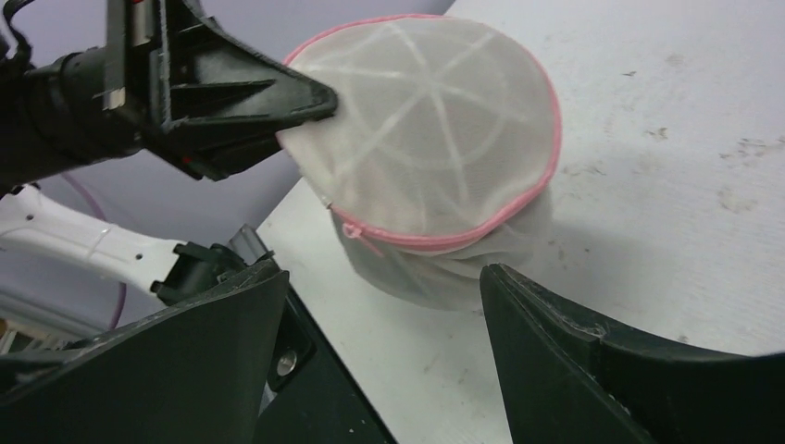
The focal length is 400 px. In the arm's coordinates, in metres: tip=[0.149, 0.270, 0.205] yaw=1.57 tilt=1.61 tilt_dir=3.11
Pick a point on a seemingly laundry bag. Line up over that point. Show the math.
Seemingly laundry bag: pixel (426, 166)
Where the gripper would land: (563, 415)
Error right in the picture ≈ 0.014 m (measured in the arm's xy plane; from this camera angle, the point appears left of the landing spot)
Error up in the picture ≈ 0.067 m
Picture right, in the arm's axes = (cos(yaw), sin(yaw)) = (cos(1.57), sin(1.57)) = (0.001, 1.000)
Picture up, in the arm's axes = (-sin(yaw), cos(yaw)) = (-1.000, 0.001)
Move = error right · picture right + error up · picture up = 0.014 · (0.001, 1.000) + 0.067 · (-1.000, 0.001) = (-0.067, 0.014) m
Target = tip + move = (0.149, 0.270) + (-0.067, 0.014) = (0.082, 0.284) m
Length of the move = √((-0.067)² + 0.014²) = 0.068 m
Lined up to begin with (within 0.02 m)? 0.068 ≥ 0.02, so no
